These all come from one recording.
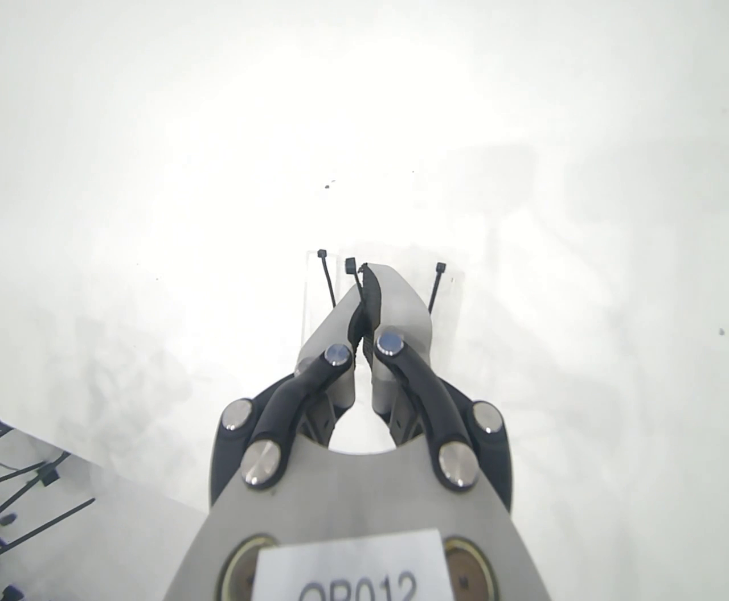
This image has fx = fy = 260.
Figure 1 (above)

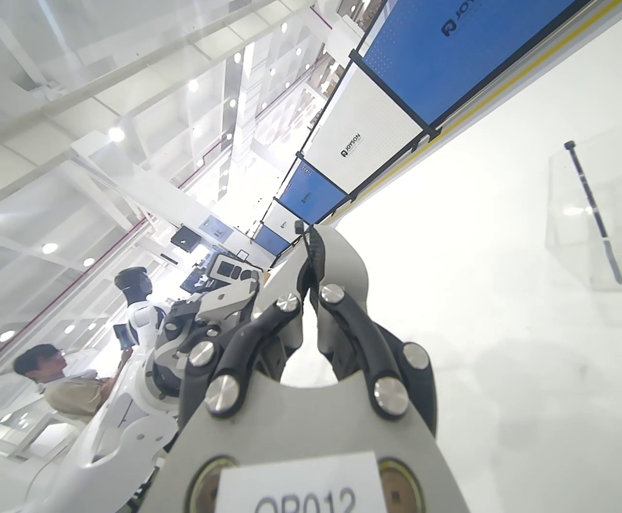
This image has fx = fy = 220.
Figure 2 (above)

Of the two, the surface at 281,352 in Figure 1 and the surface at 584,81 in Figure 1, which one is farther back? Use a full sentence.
In terms of distance to the camera, between the surface at 281,352 in Figure 1 and the surface at 584,81 in Figure 1 the larger belongs to the surface at 281,352 in Figure 1.
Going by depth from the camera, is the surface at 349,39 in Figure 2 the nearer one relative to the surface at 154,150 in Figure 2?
No.
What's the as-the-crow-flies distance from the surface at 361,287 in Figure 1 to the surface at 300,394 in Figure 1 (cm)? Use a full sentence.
The surface at 361,287 in Figure 1 and the surface at 300,394 in Figure 1 sit about 5.6 centimeters from each other.
